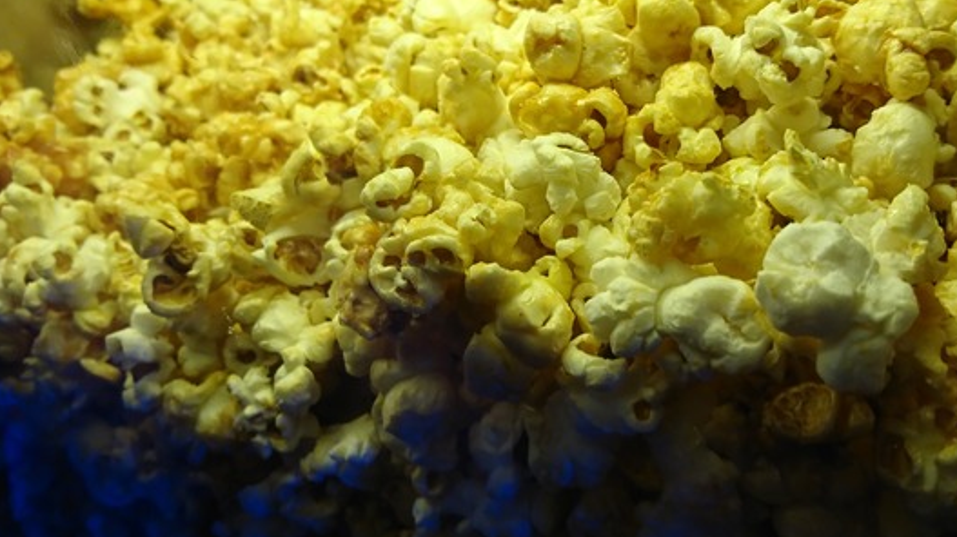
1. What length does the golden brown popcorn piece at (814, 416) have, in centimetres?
It's 2 cm long.
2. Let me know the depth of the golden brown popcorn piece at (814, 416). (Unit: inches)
Roughly 10 in from the viewpoint.
